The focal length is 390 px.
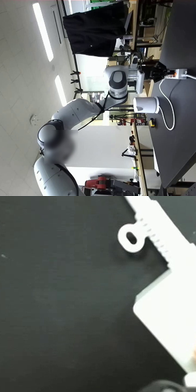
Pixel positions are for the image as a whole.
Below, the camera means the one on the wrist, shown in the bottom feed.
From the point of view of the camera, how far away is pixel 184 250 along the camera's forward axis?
0.193m

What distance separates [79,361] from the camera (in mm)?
223

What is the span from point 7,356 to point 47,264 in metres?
0.058

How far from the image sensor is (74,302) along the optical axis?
217 mm

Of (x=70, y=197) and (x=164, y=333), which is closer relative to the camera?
(x=164, y=333)

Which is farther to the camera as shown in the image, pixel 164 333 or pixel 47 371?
pixel 47 371

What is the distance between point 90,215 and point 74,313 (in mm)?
52

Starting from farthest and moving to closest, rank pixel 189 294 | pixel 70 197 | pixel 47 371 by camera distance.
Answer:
pixel 47 371 → pixel 70 197 → pixel 189 294

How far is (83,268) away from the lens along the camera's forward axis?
0.696ft

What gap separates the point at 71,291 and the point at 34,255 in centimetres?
2.6

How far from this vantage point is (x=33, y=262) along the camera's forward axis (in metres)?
0.217

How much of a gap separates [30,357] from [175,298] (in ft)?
0.302

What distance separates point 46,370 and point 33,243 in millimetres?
71

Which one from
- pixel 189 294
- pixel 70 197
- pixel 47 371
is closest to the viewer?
pixel 189 294

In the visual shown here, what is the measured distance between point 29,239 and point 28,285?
0.024 m

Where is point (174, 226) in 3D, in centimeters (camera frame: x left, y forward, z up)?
(-3.9, 19.8, 3.4)

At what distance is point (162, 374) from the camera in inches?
8.45

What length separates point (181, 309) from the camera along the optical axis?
0.185 meters

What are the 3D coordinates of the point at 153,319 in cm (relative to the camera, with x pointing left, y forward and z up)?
(-2.7, 18.6, -1.2)

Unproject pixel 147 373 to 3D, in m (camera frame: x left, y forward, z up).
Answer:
(-0.028, 0.216, -0.044)

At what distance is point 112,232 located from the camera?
20.6 centimetres

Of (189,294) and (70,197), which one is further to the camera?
(70,197)

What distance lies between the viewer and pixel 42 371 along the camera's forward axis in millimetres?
228
